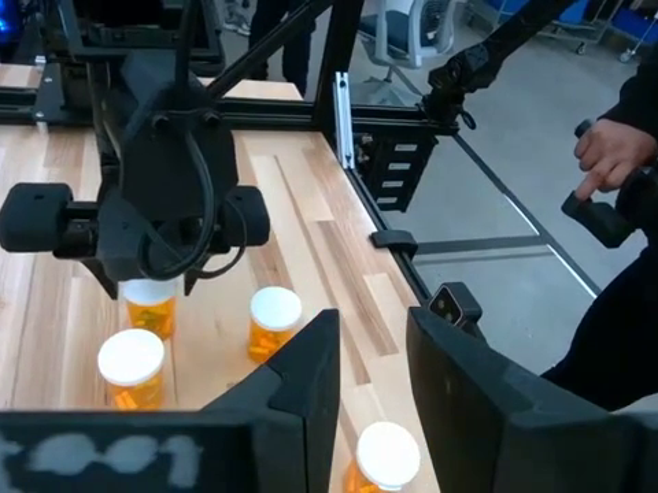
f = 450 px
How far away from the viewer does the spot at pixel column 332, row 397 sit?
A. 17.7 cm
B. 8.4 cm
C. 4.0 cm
B
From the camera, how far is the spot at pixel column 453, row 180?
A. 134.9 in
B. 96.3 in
B
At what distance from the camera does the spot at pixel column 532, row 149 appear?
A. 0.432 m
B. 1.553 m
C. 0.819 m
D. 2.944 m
D
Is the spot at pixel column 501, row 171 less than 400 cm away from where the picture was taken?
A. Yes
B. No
A
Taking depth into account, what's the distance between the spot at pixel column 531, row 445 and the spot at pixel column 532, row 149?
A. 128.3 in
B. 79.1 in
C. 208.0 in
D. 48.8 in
A
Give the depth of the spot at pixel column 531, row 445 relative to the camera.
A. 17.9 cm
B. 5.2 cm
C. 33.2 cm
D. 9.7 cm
B
